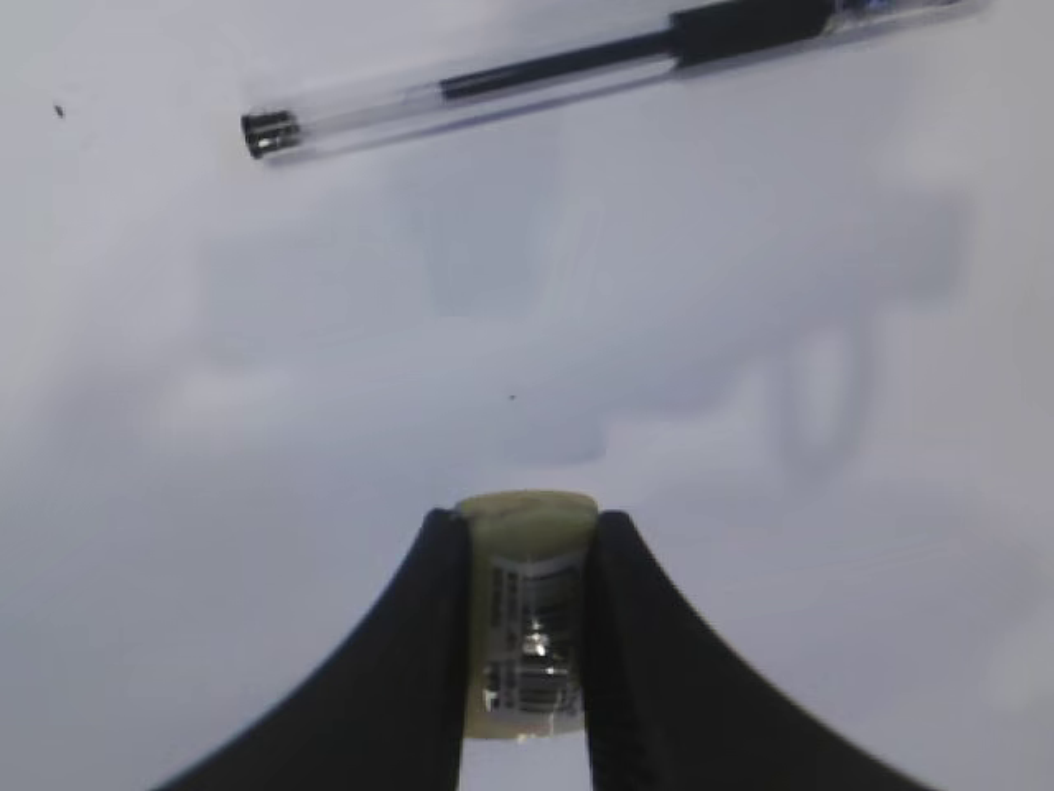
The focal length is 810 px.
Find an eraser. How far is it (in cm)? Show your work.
Position in the image: (522, 633)
Opposite edges: (527, 492), (536, 737)
Size in pixels = √((536 - 527)² + (737 - 492)²) = 245 px
True size ≈ 3.2 cm
Depth = focal length · true size / size in pixels = 810 · 3.2 / 245 = 10.6 cm
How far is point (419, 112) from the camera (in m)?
0.16
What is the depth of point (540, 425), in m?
0.18
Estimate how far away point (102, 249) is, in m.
0.16
